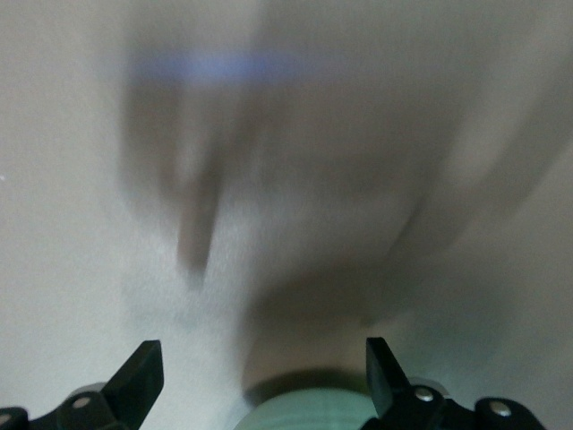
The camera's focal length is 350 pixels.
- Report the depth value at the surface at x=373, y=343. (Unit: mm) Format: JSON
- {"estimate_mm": 140}
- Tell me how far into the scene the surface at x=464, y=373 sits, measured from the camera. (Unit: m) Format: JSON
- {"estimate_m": 0.192}
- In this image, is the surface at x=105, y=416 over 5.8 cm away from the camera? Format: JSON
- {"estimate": true}
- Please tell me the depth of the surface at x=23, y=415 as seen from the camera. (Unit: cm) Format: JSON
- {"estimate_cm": 9.9}
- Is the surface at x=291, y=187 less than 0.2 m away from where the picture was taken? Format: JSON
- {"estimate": true}
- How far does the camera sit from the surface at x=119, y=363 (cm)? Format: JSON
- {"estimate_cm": 19.0}
